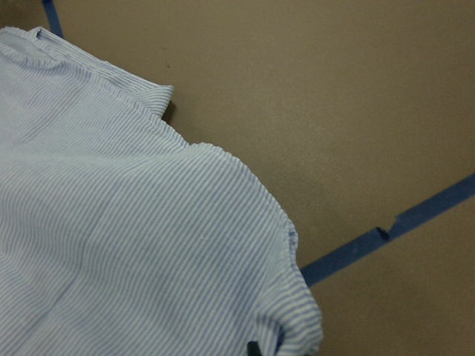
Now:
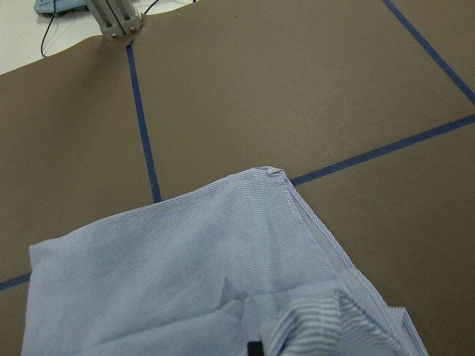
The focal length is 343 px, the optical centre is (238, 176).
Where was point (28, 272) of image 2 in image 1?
out of view
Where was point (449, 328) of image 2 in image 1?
out of view
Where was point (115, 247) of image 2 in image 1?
out of view
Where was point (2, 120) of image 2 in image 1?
out of view
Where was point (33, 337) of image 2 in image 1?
out of view
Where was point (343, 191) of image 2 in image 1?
out of view
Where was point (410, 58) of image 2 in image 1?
out of view
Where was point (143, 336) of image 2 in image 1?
out of view
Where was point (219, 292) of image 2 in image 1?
out of view
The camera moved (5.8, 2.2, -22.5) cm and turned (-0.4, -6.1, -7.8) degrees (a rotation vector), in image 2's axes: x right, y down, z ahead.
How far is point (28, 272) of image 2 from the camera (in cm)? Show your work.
Same point in image 1: out of view, so can't triangulate
Depth by eye ≈ 40.3 cm
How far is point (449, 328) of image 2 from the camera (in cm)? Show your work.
Same point in image 1: out of view, so can't triangulate
Depth by eye ≈ 29.6 cm
